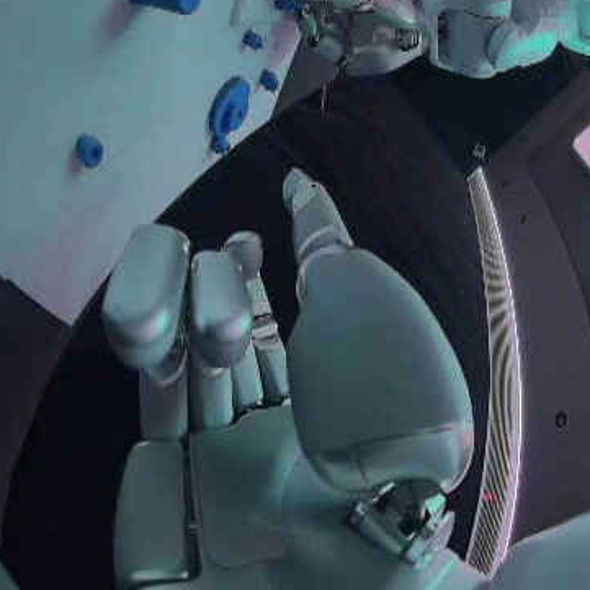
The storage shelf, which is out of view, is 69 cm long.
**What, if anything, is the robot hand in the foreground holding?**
The robot hand does not appear to be holding anything.

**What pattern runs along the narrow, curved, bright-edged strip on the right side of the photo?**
Fine, closely spaced lines

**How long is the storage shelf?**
The storage shelf is 69 cm long.

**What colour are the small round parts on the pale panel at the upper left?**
The small round parts on the panel are blue.

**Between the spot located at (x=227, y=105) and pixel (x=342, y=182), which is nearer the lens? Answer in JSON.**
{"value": "spot located at (x=227, y=105)"}

